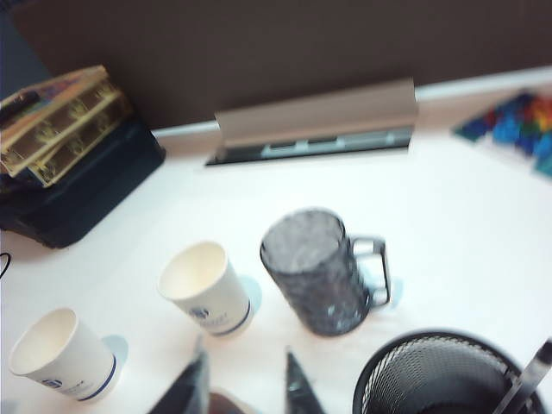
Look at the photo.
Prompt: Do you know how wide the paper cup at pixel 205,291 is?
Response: 5.8 cm

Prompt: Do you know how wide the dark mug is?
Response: 8.8 cm

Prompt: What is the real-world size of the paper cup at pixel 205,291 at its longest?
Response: 9.5 cm

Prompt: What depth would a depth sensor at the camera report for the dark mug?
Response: 39.5 cm

